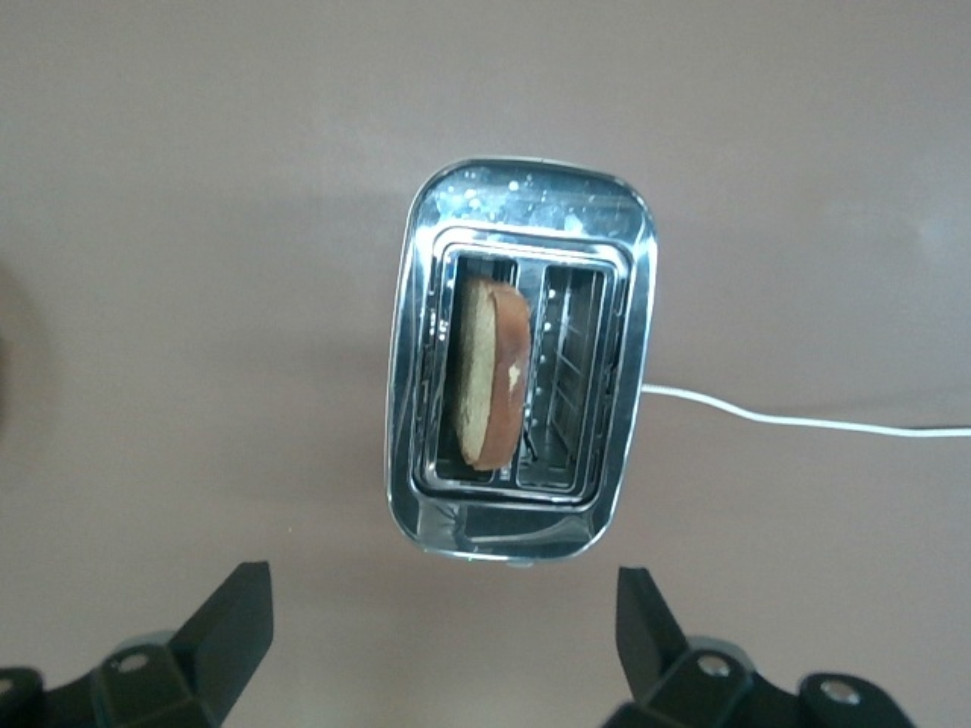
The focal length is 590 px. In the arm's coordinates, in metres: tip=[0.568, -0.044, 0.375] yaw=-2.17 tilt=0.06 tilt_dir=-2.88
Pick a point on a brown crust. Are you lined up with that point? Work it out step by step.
Brown crust: at (504, 428)
Where the gripper would land: (454, 415)
Error right in the image ≈ 0.027 m
Error up in the image ≈ 0.004 m
Image right, in the arm's axes = (cos(yaw), sin(yaw)) = (cos(-2.17), sin(-2.17)) = (-0.564, -0.826)
Image up, in the arm's axes = (-sin(yaw), cos(yaw)) = (0.826, -0.564)
Move = error right × image right + error up × image up = 0.027 × (-0.564, -0.826) + 0.004 × (0.826, -0.564) = (-0.012, -0.025) m
Target = tip + move = (0.568, -0.044) + (-0.012, -0.025) = (0.556, -0.069) m
Length of the move = √((-0.012)² + (-0.025)²) = 0.028 m
Lined up (within 0.02 m)? 0.028 ≥ 0.02, so no
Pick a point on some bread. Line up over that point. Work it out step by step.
Bread: at (493, 326)
Where the gripper would land: (454, 415)
Error right in the image ≈ 0.023 m
Error up in the image ≈ 0.057 m
Image right, in the arm's axes = (cos(yaw), sin(yaw)) = (cos(-2.17), sin(-2.17)) = (-0.564, -0.826)
Image up, in the arm's axes = (-sin(yaw), cos(yaw)) = (0.826, -0.564)
Move = error right × image right + error up × image up = 0.023 × (-0.564, -0.826) + 0.057 × (0.826, -0.564) = (0.034, -0.051) m
Target = tip + move = (0.568, -0.044) + (0.034, -0.051) = (0.602, -0.095) m
Length of the move = √(0.034² + (-0.051)²) = 0.061 m
Lined up before moving (within 0.02 m)? 0.061 ≥ 0.02, so no
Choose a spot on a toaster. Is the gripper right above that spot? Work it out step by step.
Toaster: at (557, 231)
Where the gripper would land: (454, 415)
Error right in the image ≈ 0.063 m
Error up in the image ≈ 0.108 m
Image right, in the arm's axes = (cos(yaw), sin(yaw)) = (cos(-2.17), sin(-2.17)) = (-0.564, -0.826)
Image up, in the arm's axes = (-sin(yaw), cos(yaw)) = (0.826, -0.564)
Move = error right × image right + error up × image up = 0.063 × (-0.564, -0.826) + 0.108 × (0.826, -0.564) = (0.054, -0.113) m
Target = tip + move = (0.568, -0.044) + (0.054, -0.113) = (0.622, -0.157) m
Length of the move = √(0.054² + (-0.113)²) = 0.125 m
Lined up (within 0.02 m)? 0.125 ≥ 0.02, so no
